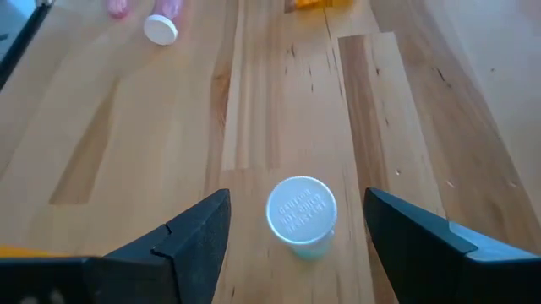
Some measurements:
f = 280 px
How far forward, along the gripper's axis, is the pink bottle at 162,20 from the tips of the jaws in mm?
165 mm.

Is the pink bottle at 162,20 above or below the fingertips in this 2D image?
The pink bottle at 162,20 appears above the fingertips in the 2D image.

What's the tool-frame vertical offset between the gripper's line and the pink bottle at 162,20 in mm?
Just 80 mm up.

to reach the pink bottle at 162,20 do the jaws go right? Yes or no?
no

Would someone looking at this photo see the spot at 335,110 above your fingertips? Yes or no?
Yes.

